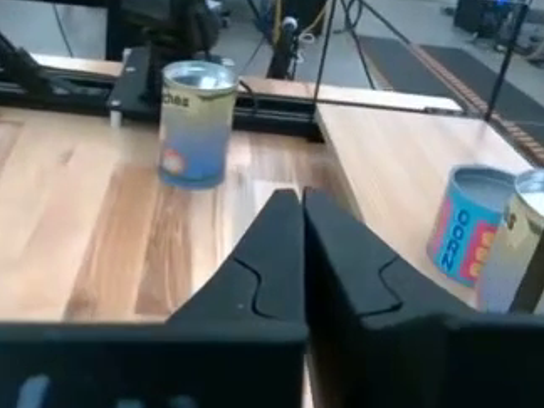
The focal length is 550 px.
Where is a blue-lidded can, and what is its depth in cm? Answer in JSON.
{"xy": [479, 192], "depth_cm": 34.9}
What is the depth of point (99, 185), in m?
0.488
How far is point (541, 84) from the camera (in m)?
3.449
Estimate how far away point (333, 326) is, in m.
0.075
